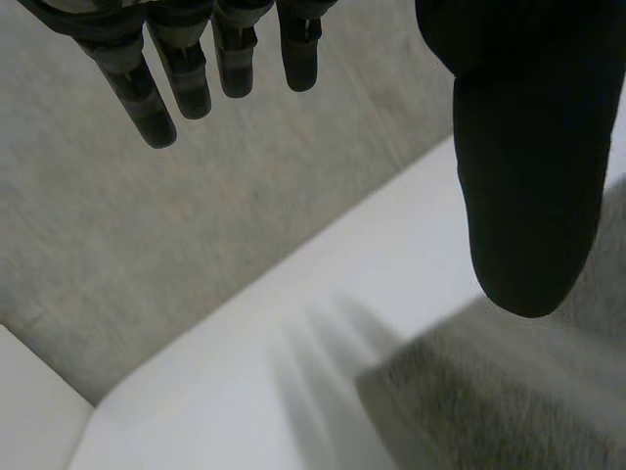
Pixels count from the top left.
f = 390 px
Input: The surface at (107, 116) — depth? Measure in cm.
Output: 48 centimeters
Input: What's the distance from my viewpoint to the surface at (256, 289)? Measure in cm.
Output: 53 centimeters
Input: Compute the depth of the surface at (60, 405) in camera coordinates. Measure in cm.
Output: 47 centimeters
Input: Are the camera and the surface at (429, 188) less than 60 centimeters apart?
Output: yes
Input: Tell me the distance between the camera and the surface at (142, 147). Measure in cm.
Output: 50 centimeters
